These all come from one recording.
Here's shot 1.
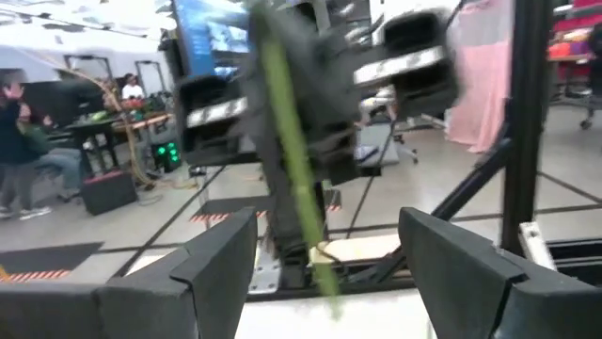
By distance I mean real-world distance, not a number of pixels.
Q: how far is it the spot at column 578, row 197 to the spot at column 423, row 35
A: The real-world distance between the spot at column 578, row 197 and the spot at column 423, row 35 is approximately 3.25 m.
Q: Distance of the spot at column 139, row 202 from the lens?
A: The spot at column 139, row 202 appears at a camera distance of 3.70 m.
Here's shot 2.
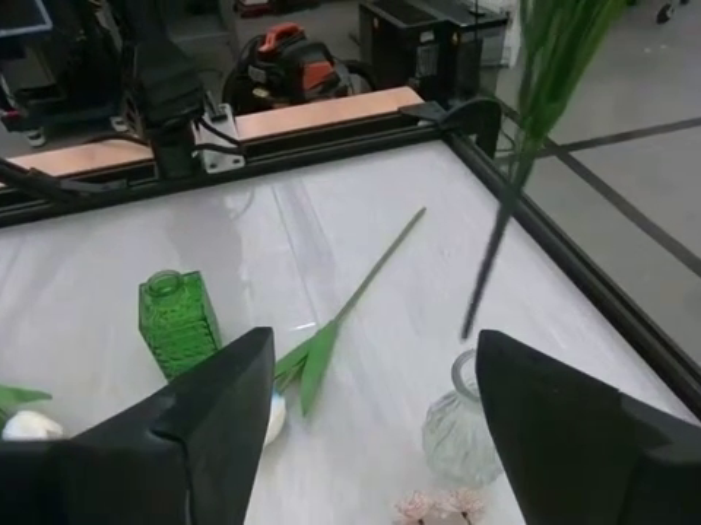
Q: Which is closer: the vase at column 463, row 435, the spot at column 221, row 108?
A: Measured from the camera, the closer of the vase at column 463, row 435 and the spot at column 221, row 108 is the vase at column 463, row 435.
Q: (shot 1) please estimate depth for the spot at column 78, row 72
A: Measured from the camera, the spot at column 78, row 72 is 4.12 m away.
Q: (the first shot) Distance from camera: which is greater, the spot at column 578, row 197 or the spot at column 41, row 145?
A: Looking at the spot at column 578, row 197 and the spot at column 41, row 145, the one further back is the spot at column 41, row 145.
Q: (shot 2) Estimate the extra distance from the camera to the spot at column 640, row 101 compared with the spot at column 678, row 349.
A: The difference in camera distance, the spot at column 640, row 101 minus the spot at column 678, row 349, is 2.16 m.
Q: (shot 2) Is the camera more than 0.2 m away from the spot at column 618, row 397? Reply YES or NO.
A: NO
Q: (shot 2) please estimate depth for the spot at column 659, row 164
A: Seen from the camera, the spot at column 659, row 164 lies at a depth of 2.12 m.
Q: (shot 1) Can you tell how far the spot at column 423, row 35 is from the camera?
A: The distance between the lens and the spot at column 423, row 35 is 0.20 m.
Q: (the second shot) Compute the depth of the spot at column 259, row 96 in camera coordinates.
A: The depth of the spot at column 259, row 96 is 1.78 m.
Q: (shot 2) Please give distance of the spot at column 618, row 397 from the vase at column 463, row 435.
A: The spot at column 618, row 397 and the vase at column 463, row 435 are 0.24 m apart.
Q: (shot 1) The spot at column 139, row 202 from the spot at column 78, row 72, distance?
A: A straight line from the spot at column 139, row 202 to the spot at column 78, row 72 would be 2.08 m long.
